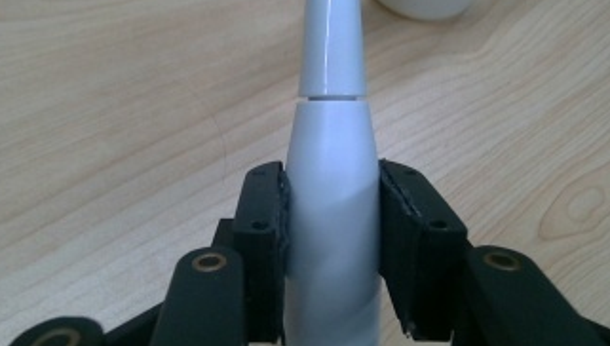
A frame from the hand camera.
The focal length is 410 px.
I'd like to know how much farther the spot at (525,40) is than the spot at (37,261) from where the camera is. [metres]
Around 0.075 m
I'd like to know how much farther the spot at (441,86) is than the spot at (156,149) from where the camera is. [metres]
Around 0.034 m
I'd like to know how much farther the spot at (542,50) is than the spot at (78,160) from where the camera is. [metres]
Around 0.058 m
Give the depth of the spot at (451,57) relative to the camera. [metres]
Around 0.223 m
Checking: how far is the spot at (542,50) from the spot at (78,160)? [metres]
Around 0.246 m
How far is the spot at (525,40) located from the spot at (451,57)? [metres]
Around 0.048 m
